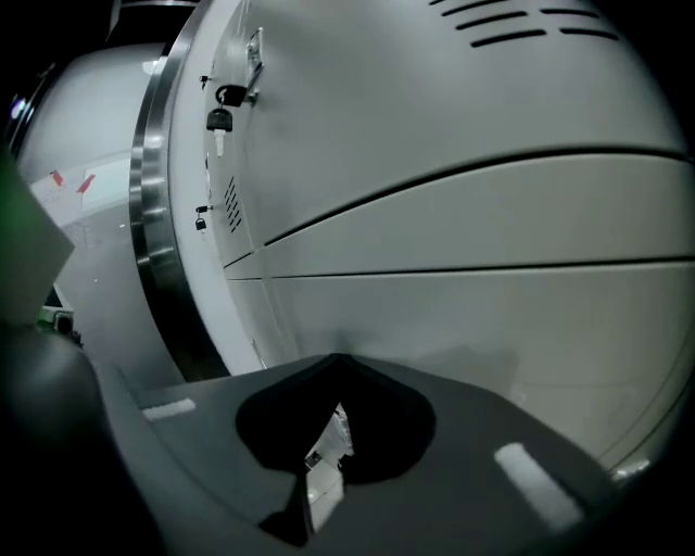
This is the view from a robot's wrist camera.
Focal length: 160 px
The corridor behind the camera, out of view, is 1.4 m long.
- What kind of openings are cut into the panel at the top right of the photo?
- Rows of narrow slots
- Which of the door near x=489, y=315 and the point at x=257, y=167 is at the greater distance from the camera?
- The point at x=257, y=167
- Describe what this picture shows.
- A wide-angle view from a gripper's camera shows pale metal cabinets with keys hanging from their locks, beside a shiny floor.
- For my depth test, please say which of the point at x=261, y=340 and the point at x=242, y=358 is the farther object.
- The point at x=242, y=358
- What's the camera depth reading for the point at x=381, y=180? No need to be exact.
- 55 mm
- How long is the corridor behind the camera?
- The corridor behind the camera is 1.4 m long.
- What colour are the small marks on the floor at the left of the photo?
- Red
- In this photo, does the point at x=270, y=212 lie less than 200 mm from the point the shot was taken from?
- Yep
